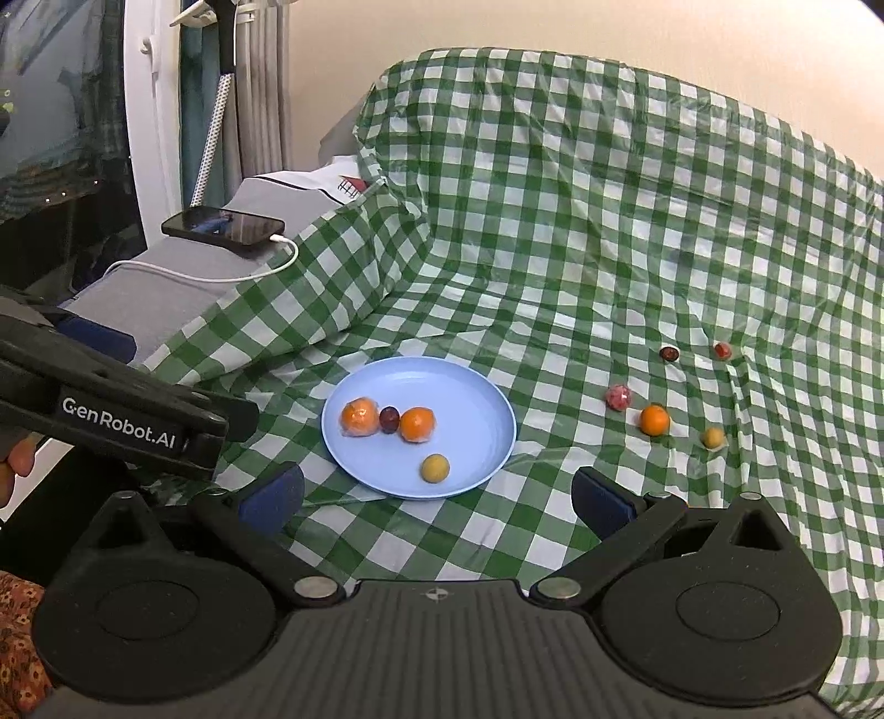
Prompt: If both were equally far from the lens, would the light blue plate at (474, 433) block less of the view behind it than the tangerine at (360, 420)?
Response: no

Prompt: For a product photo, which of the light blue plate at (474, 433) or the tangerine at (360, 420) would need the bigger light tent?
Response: the light blue plate

